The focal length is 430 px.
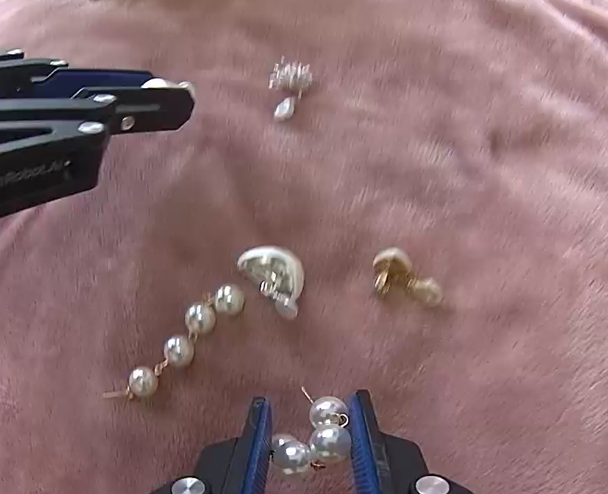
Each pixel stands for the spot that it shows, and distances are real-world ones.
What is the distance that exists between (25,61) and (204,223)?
0.353 ft

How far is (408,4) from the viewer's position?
0.19 meters

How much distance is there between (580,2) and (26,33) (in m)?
0.39

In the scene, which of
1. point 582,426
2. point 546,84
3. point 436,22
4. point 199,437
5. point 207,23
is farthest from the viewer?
point 207,23

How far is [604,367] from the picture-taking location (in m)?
0.11

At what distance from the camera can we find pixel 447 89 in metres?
0.17

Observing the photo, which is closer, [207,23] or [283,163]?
[283,163]

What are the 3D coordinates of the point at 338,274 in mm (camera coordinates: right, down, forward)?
(12, 10, 156)

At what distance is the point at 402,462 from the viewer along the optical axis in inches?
3.19

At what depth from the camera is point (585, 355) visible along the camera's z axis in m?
0.12

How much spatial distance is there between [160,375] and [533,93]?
19.6 cm

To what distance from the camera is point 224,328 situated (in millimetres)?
156

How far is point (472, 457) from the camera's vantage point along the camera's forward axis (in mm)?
118

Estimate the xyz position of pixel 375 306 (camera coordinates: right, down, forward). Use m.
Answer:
(0.025, 0.021, 0.149)

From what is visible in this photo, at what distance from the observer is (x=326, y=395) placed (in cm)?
14.0

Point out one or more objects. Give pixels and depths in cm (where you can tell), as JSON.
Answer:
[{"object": "pearl drop earring", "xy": [316, 437], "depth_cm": 10.4}, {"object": "matching pearl strand", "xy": [187, 340]}]

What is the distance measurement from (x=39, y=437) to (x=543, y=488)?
0.20m

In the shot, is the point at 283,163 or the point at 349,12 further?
the point at 349,12
